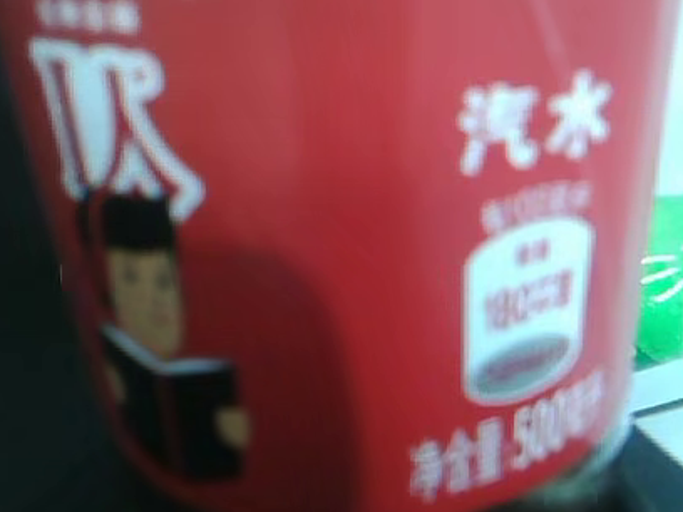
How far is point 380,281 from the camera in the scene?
2.38 inches

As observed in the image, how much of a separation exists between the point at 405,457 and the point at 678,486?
3.4 cm

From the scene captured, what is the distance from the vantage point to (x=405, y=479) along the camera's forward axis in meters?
0.07

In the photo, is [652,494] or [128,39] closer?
[128,39]

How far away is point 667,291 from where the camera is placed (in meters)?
0.28

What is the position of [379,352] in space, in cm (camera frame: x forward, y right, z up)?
(6.3, 0.3, -0.7)

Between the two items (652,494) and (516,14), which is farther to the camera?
(652,494)

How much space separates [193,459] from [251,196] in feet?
0.08

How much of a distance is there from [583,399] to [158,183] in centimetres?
4.3

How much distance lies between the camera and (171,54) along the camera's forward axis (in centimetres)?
5.5

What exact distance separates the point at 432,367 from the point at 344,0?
2.9 cm

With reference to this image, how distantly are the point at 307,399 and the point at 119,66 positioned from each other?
2.8 centimetres

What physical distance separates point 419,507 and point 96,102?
0.04 meters

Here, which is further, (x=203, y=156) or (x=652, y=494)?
(x=652, y=494)

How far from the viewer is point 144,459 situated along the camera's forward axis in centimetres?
7.4

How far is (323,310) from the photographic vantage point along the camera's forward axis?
61 mm

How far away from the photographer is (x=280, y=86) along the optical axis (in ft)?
0.18

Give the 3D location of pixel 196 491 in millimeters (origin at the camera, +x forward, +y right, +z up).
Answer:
(72, -12, -20)

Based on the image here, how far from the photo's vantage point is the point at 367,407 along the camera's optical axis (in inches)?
2.56

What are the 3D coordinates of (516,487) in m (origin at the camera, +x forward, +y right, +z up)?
(0.074, 0.016, -0.021)

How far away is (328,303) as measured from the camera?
6.1 cm
